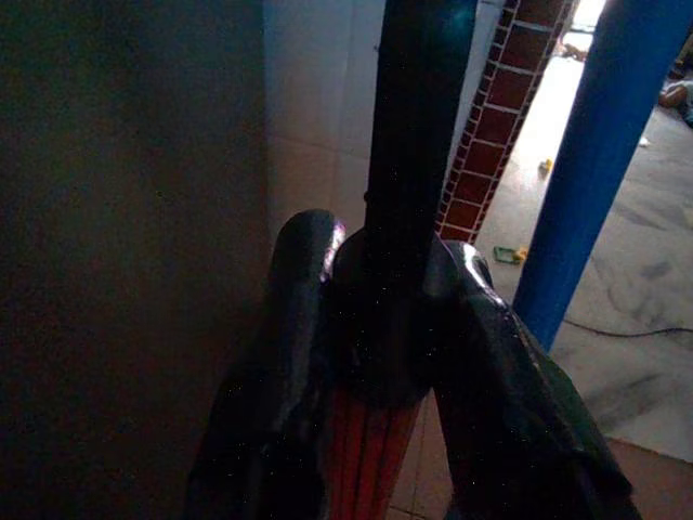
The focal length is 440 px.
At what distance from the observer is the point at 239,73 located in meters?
0.49

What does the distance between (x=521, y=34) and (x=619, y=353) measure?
872 mm

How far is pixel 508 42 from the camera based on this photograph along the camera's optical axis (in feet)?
1.71

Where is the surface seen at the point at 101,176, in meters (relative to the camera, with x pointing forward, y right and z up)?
(0.315, -0.179, 0.058)

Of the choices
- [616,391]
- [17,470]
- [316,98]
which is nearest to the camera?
[17,470]

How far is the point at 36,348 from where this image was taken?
297mm

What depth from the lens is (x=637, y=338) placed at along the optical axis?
1.12 metres

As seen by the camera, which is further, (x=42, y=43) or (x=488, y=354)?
(x=42, y=43)

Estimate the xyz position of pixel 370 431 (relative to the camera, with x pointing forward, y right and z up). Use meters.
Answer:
(0.089, 0.004, -0.035)

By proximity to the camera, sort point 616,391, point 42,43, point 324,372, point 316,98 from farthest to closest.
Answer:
point 616,391 > point 316,98 > point 42,43 > point 324,372

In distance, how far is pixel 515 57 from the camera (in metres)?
0.53

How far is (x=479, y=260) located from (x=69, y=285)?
312mm

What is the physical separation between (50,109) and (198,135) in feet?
0.61

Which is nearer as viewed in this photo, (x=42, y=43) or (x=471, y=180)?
(x=42, y=43)

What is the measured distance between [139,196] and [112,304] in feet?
0.30

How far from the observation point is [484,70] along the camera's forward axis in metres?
0.55

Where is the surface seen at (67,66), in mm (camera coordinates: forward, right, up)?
(263, -169, 114)

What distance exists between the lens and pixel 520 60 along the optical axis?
52.9 centimetres

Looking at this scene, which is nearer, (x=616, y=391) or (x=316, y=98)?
(x=316, y=98)

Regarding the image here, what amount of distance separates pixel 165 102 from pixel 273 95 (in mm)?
292

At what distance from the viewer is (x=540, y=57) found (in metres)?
0.53

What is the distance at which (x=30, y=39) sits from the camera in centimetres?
23.7

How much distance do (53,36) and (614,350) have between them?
120.9 centimetres
